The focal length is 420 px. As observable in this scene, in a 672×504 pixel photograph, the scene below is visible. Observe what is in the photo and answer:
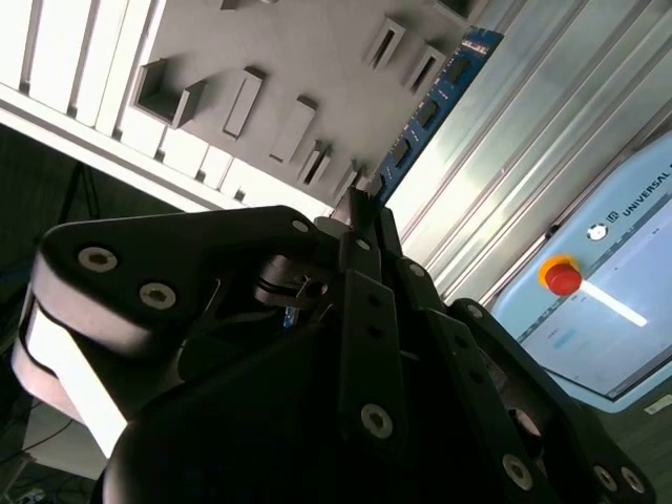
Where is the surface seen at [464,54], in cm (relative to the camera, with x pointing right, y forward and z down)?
(4.5, 14.2, -6.7)

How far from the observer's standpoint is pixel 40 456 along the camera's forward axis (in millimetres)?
1746

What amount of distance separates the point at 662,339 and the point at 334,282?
489mm

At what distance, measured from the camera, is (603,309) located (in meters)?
0.411

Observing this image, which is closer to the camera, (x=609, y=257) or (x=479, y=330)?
(x=479, y=330)

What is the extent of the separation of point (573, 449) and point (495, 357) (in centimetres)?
2.9

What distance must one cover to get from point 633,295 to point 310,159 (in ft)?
1.118

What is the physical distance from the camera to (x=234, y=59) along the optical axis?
0.324m

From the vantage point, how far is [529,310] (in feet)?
1.345

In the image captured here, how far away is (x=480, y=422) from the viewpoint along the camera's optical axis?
0.246 ft

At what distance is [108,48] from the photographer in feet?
1.077

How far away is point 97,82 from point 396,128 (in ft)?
0.828

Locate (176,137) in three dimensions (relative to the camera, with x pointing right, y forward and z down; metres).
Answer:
(-0.139, 0.364, -0.098)

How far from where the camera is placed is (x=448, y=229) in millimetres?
403

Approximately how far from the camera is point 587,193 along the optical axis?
380 mm

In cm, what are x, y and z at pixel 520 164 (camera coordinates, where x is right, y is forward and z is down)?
(16.4, 36.7, -7.5)

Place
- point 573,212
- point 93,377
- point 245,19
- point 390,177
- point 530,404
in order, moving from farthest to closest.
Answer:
point 573,212 → point 245,19 → point 390,177 → point 530,404 → point 93,377

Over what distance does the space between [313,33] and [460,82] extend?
0.697 feet

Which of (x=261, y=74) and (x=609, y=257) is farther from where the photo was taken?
(x=609, y=257)

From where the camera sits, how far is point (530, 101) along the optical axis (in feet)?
1.111

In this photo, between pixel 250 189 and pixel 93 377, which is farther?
pixel 250 189

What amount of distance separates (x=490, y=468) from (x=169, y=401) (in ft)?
0.171

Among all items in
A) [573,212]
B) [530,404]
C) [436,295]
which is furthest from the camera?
[573,212]
